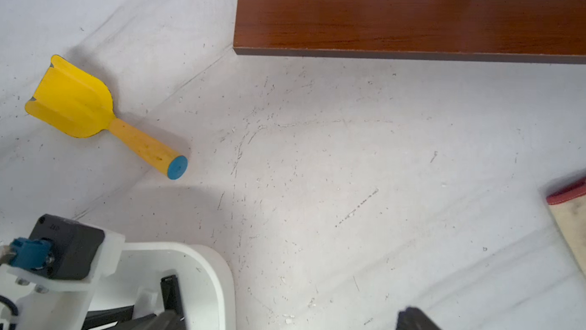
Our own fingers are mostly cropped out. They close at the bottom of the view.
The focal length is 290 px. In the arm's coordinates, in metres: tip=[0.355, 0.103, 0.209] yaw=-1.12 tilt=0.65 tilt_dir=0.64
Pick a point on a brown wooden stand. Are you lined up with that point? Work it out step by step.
Brown wooden stand: at (457, 0)
Where the gripper would land if it went straight down: (315, 254)
Gap right in the picture ≈ 0.142 m
Gap up in the picture ≈ 0.230 m
Picture right, in the arm's axes = (cos(yaw), sin(yaw)) = (cos(-1.12), sin(-1.12)) = (0.436, -0.900)
Picture up, in the arm's axes = (-sin(yaw), cos(yaw)) = (0.900, 0.436)
Move = gap right · picture right + gap up · picture up = 0.142 · (0.436, -0.900) + 0.230 · (0.900, 0.436) = (0.269, -0.028) m
Goal = tip + move = (0.355, 0.103) + (0.269, -0.028) = (0.624, 0.075) m
Length of the move = √(0.269² + (-0.028)²) = 0.270 m
Lined up (within 0.02 m)? 0.270 ≥ 0.02, so no
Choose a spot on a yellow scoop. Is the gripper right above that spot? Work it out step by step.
Yellow scoop: at (91, 111)
Where the gripper would land if it went straight down: (315, 254)
Gap right in the picture ≈ -0.255 m
Gap up in the picture ≈ 0.143 m
Picture right, in the arm's axes = (cos(yaw), sin(yaw)) = (cos(-1.12), sin(-1.12)) = (0.436, -0.900)
Picture up, in the arm's axes = (-sin(yaw), cos(yaw)) = (0.900, 0.436)
Move = gap right · picture right + gap up · picture up = -0.255 · (0.436, -0.900) + 0.143 · (0.900, 0.436) = (0.018, 0.292) m
Goal = tip + move = (0.355, 0.103) + (0.018, 0.292) = (0.373, 0.395) m
Length of the move = √(0.018² + 0.292²) = 0.293 m
Lined up (within 0.02 m)? 0.293 ≥ 0.02, so no
